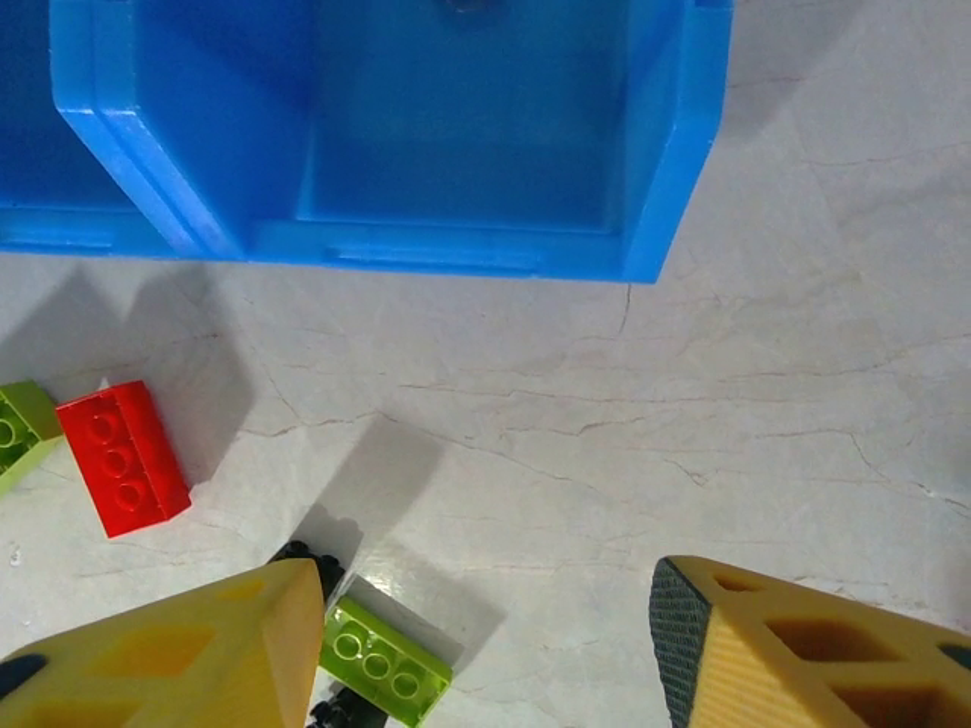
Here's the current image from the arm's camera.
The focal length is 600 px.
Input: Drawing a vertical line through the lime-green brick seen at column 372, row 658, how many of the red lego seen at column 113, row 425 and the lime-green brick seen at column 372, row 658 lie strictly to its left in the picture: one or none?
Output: One
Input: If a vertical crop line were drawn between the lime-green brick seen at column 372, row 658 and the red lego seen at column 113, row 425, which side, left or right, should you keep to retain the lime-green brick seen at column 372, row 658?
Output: Right
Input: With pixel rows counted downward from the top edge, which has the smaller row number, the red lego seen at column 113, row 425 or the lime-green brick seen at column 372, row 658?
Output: The red lego
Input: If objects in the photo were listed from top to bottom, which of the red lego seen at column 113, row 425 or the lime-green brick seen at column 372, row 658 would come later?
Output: The lime-green brick
